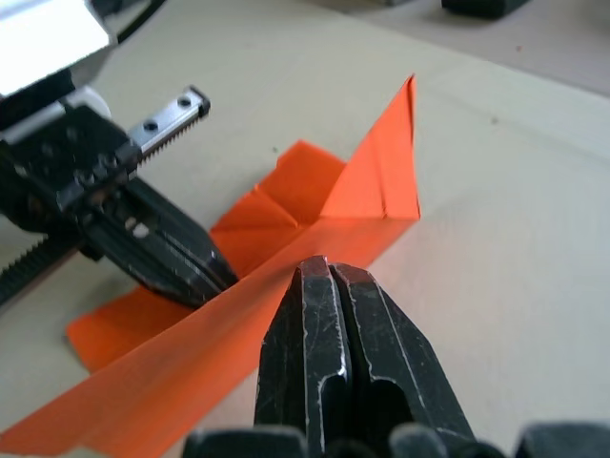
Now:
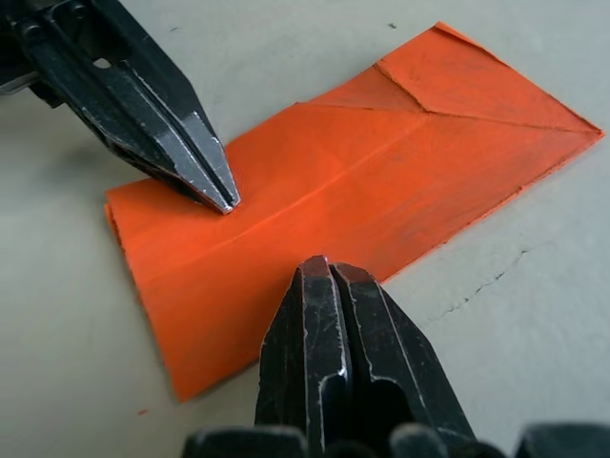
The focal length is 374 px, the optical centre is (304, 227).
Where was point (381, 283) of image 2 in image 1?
hidden
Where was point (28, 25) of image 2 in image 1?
moved
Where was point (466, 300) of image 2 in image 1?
hidden
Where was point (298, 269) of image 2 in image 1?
on the gripper
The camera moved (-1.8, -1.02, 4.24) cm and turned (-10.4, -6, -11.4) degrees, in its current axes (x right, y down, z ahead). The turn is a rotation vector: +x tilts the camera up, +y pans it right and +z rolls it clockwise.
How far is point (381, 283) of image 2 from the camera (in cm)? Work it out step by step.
Match in image 1: hidden, so can't triangulate
Depth: about 10.4 cm
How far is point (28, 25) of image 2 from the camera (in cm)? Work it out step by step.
Match in image 1: it moved, so can't triangulate
Depth: about 10.2 cm
